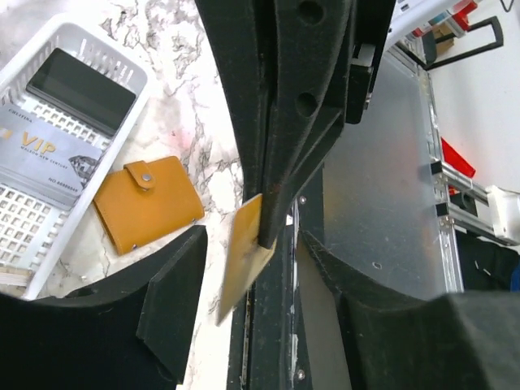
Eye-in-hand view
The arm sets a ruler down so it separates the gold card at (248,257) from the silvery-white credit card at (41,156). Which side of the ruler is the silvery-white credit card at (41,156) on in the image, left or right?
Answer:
left
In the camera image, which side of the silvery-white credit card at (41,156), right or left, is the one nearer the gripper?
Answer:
right
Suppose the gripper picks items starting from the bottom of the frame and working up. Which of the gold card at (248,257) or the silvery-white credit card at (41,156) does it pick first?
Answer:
the gold card
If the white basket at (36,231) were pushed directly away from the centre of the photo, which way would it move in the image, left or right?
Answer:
left
